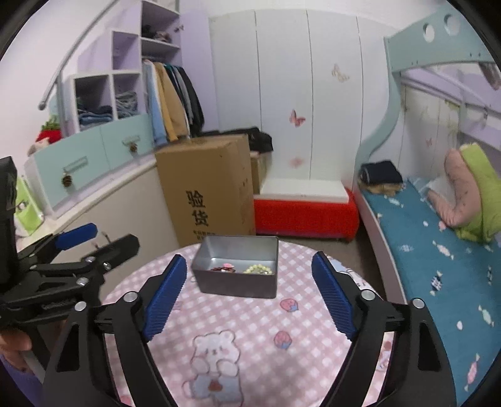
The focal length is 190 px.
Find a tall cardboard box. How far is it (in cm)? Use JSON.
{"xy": [206, 178], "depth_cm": 93.0}
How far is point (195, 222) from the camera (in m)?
1.100
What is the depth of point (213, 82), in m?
1.261
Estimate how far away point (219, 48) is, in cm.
113.3
